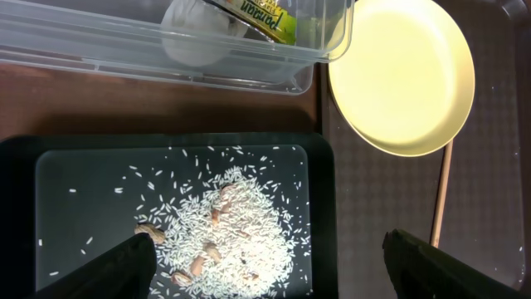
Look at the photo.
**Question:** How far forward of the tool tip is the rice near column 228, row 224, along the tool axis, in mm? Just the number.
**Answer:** 132

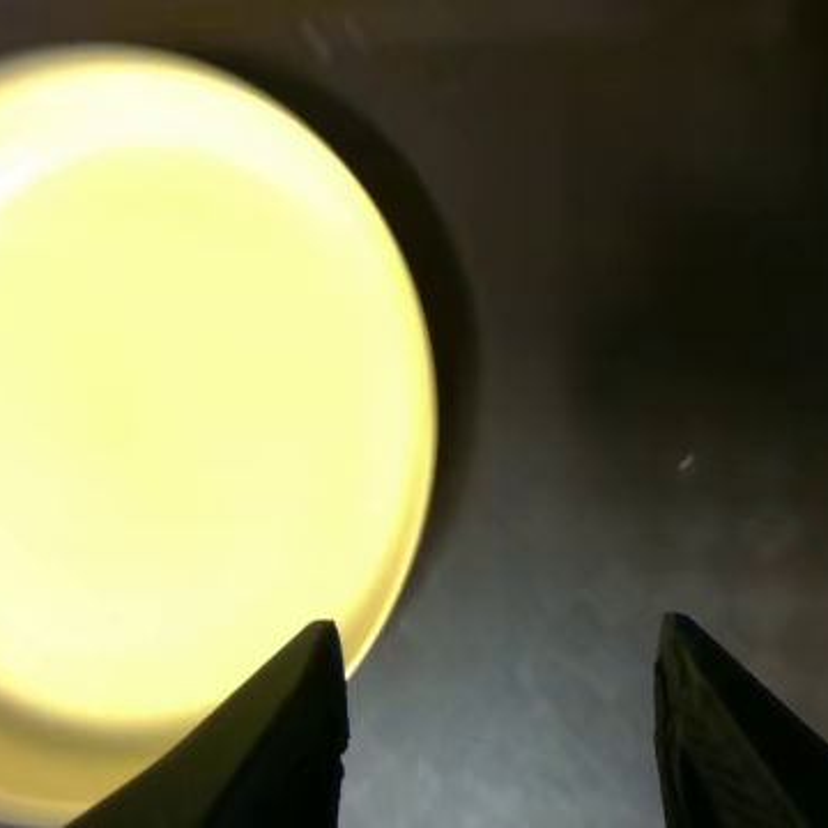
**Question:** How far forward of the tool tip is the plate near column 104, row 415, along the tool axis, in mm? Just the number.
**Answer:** 115

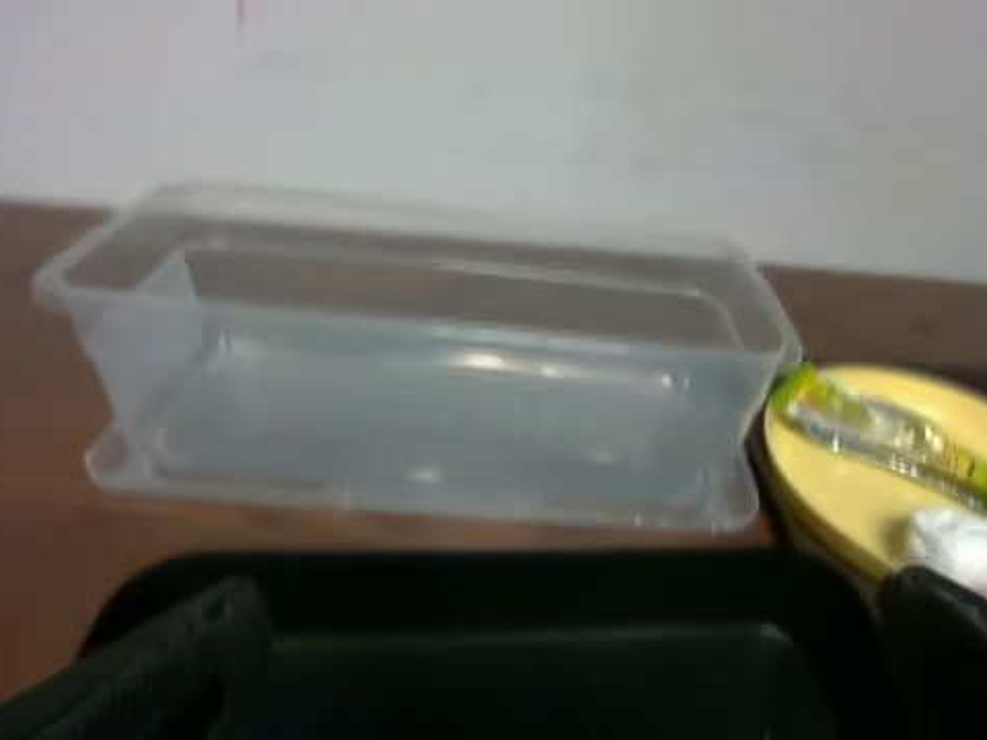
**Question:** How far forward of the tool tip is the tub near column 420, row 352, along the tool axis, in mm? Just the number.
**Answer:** 177

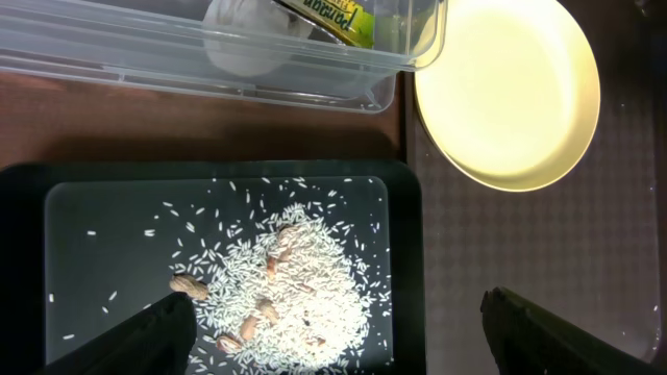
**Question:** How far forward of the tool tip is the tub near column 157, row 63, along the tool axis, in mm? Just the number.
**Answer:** 164

